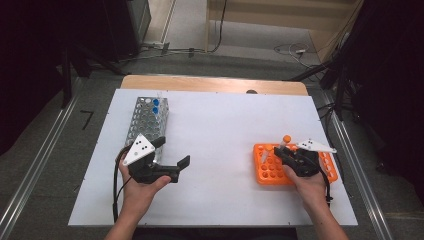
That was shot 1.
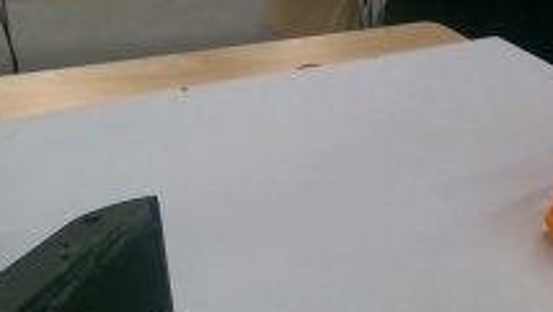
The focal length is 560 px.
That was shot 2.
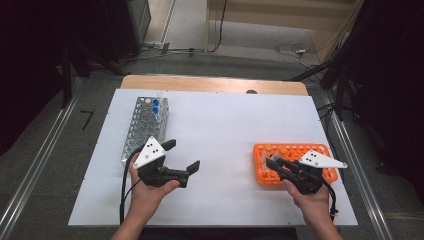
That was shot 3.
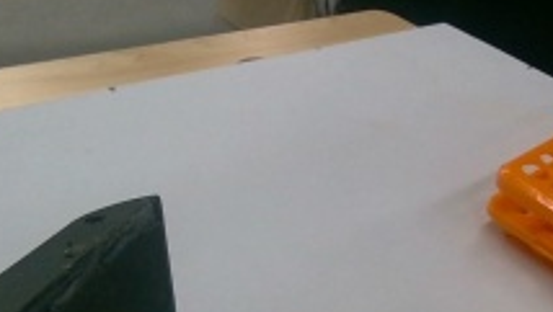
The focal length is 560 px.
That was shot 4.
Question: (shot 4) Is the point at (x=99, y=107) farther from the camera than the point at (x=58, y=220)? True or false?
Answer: true

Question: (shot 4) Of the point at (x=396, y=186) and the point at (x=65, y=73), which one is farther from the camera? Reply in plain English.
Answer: The point at (x=65, y=73), I'd say.

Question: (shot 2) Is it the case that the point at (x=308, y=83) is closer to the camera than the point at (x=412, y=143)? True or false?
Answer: false

